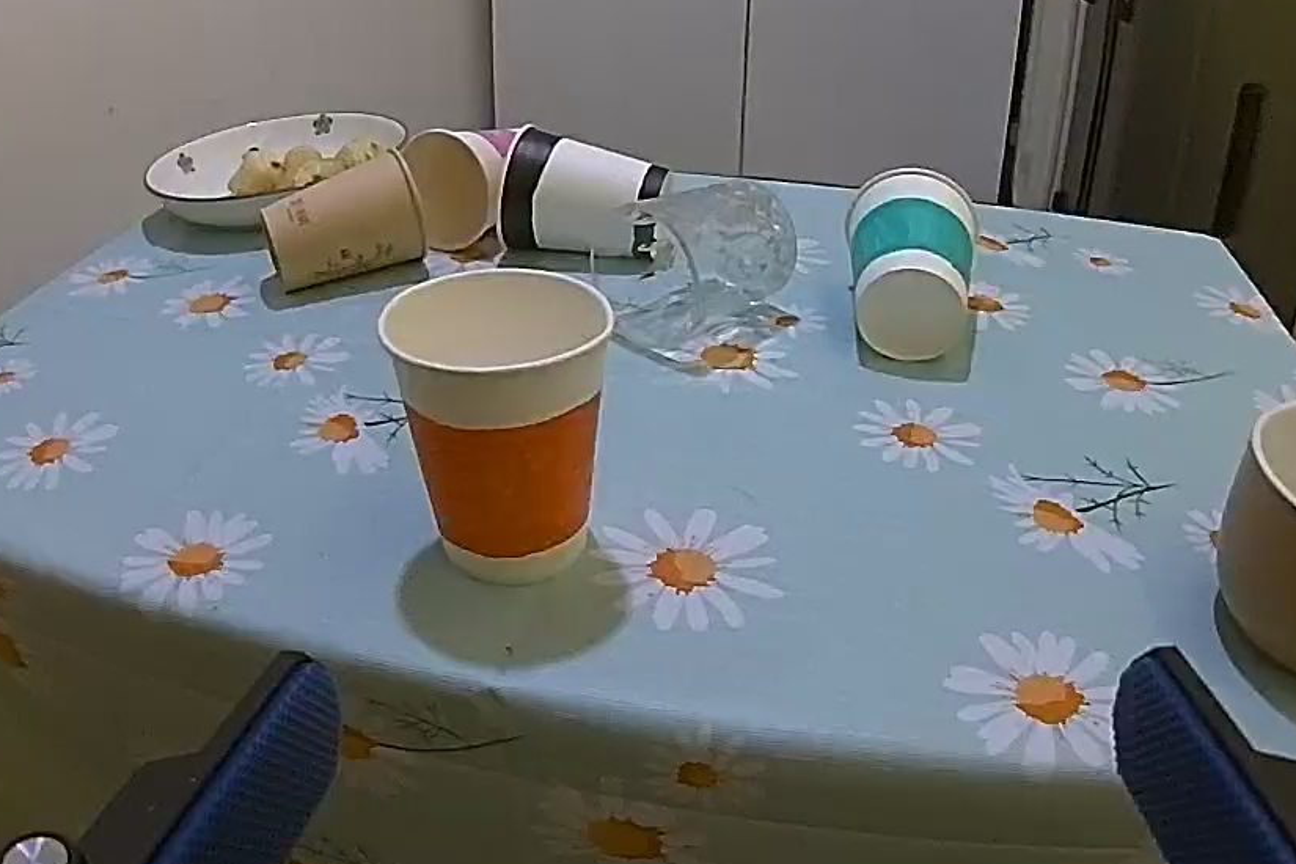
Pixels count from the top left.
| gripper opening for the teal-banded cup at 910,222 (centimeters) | 6 |
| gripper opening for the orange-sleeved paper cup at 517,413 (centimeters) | 6 |
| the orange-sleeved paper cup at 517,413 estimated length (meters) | 0.11 |
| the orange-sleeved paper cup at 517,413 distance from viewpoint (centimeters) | 29 |
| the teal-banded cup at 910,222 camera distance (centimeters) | 47 |
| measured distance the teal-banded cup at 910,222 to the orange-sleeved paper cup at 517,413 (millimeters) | 262 |
